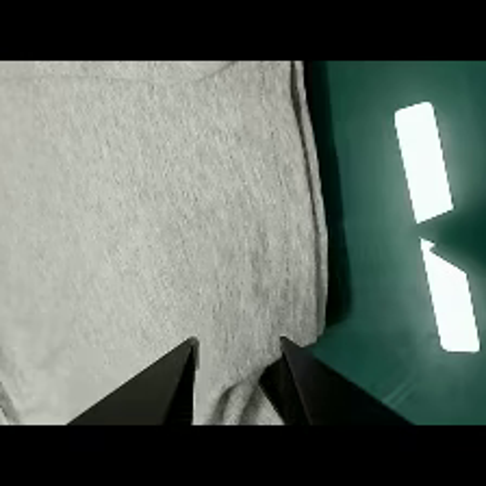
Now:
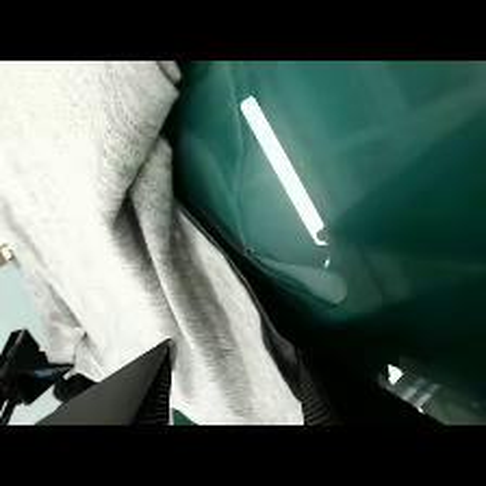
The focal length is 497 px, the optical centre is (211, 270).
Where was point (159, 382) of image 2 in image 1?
on the gripper
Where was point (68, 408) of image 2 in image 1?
on the gripper
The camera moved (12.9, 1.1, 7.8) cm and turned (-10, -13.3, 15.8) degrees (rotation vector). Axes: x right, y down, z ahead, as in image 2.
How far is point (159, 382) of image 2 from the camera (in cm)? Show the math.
Match in image 1: it moves with the camera, so can't triangulate
Depth by eye ≈ 14.5 cm
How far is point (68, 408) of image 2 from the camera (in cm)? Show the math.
Match in image 1: it moves with the camera, so can't triangulate
Depth by eye ≈ 11.9 cm
